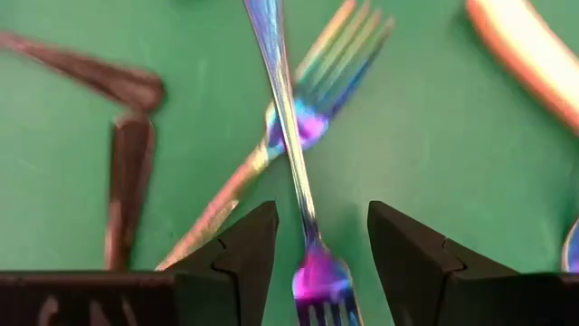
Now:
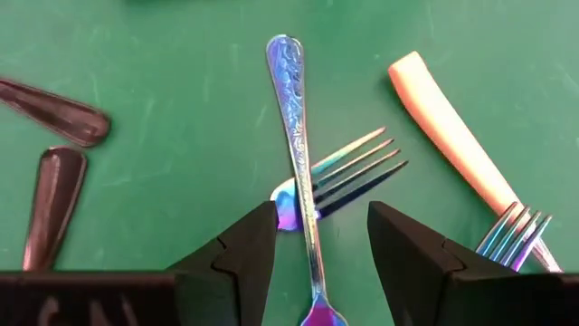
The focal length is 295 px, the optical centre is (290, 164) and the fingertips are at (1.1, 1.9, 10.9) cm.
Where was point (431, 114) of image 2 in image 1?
[513, 36]
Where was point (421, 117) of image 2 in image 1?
[501, 43]
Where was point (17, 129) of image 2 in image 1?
[80, 101]
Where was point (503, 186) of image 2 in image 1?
out of view
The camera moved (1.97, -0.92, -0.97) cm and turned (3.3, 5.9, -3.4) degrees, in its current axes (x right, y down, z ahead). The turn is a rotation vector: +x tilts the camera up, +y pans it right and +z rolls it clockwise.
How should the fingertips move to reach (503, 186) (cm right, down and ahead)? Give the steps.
Match in image 1: out of view, so can't triangulate
Depth ~ 15.9 cm
Right of the camera ~ 11.7 cm
Down from the camera ~ 1.2 cm
From the fingertips = (right, down, depth) - fingertips = (11.7, 1.2, 15.9) - (1.1, 1.9, 10.9) = (10.6, -0.7, 5.0) cm
Between the fingers? no
